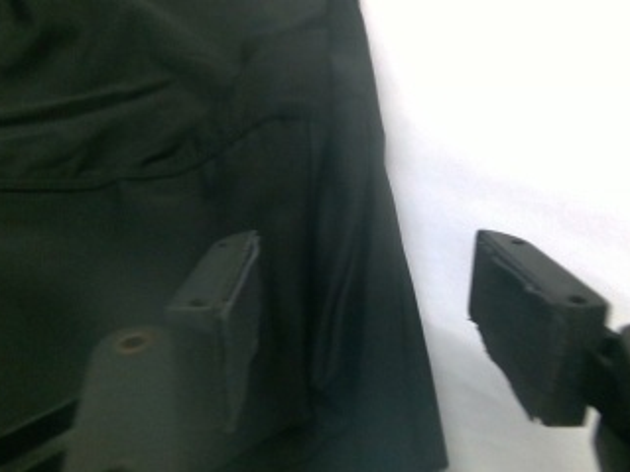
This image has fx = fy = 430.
The estimated depth of pixel (42,105) from the camera is 23.6 centimetres.
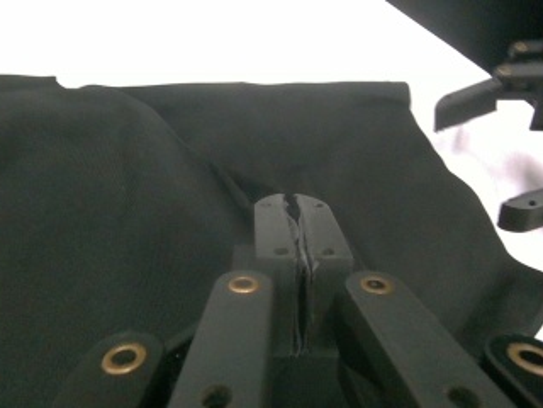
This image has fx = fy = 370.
The estimated depth of the cloth at (65,211) from the camera is 14.4 centimetres.
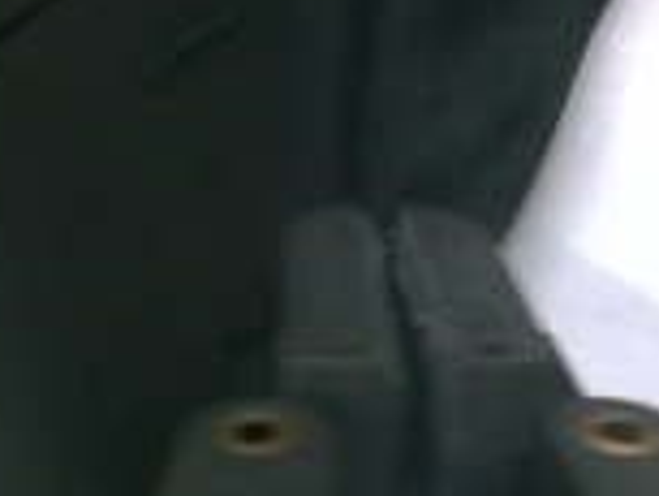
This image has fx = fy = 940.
The estimated depth of pixel (45,196) from the camera is 17.3 centimetres.
